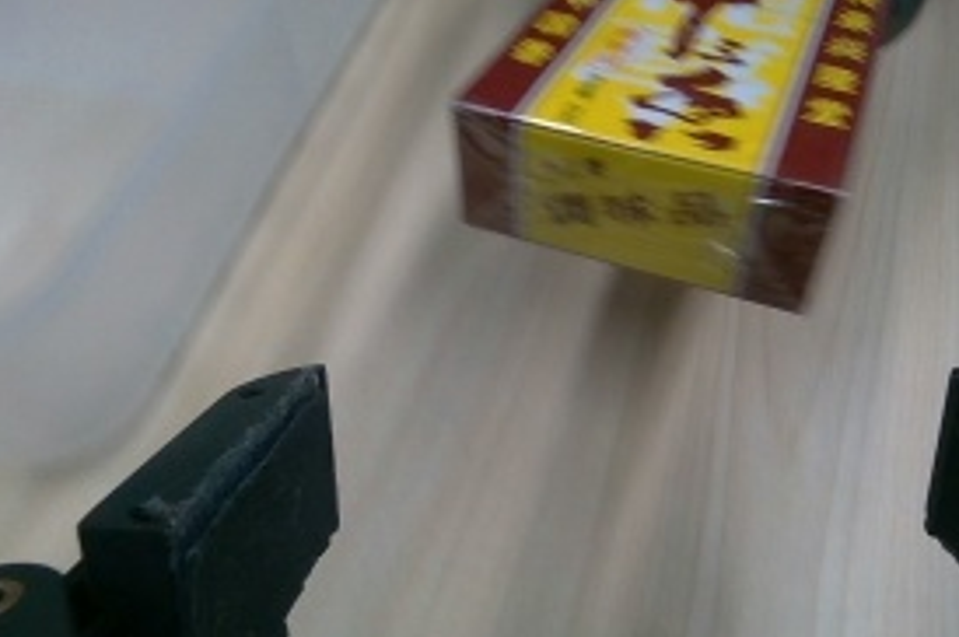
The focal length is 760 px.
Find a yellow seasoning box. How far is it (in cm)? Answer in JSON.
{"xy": [656, 113], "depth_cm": 12.4}
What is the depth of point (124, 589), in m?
0.06
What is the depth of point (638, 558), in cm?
15.2
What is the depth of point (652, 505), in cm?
15.8
